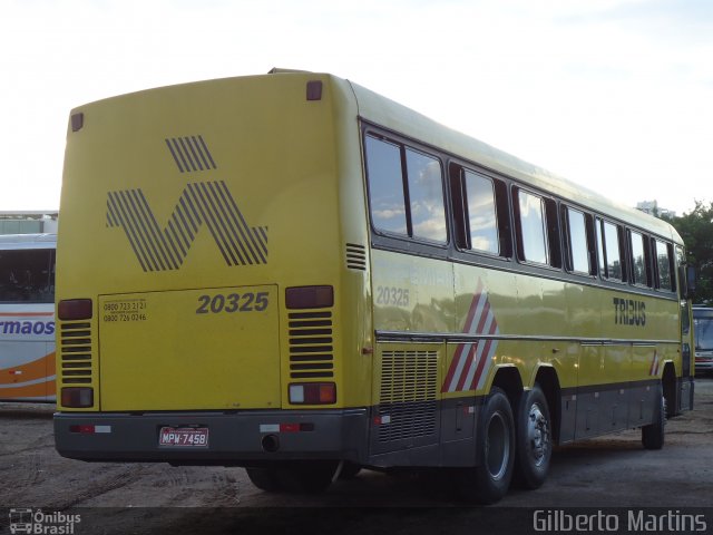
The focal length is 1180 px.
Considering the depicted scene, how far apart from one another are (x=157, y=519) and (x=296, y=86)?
3852 millimetres

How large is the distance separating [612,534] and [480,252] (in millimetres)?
2957

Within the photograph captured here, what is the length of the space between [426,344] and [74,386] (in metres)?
2.75

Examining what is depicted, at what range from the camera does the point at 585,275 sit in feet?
45.7

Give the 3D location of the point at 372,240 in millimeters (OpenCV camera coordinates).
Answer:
(117, -198, 8562)

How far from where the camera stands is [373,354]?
840cm

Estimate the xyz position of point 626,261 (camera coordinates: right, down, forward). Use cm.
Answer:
(365, -8, 1594)

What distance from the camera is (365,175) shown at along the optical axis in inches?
338

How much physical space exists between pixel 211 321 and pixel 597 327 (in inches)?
270

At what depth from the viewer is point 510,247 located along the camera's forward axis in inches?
456

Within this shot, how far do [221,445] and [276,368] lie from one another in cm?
68

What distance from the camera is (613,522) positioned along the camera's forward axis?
372 inches

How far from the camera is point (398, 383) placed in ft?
29.0

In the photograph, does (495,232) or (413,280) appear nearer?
(413,280)

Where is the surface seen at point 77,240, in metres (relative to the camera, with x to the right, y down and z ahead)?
(-2.18, -0.21, 9.21)

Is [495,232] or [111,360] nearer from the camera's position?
[111,360]

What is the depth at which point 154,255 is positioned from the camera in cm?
881

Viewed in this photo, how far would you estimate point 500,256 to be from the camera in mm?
11297

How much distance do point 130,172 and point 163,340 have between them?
4.40 ft

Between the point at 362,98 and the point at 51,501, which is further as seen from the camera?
the point at 51,501

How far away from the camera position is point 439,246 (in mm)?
9852

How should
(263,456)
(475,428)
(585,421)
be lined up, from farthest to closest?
(585,421)
(475,428)
(263,456)

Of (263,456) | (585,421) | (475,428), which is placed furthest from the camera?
(585,421)
